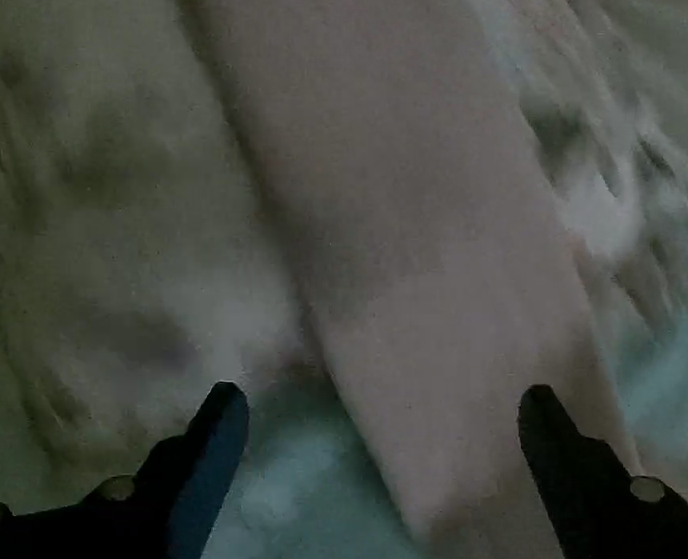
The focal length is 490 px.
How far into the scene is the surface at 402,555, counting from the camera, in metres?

0.170 metres.

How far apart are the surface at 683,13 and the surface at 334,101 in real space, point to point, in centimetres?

35.0 centimetres.

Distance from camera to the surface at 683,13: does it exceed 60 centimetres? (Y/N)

N.

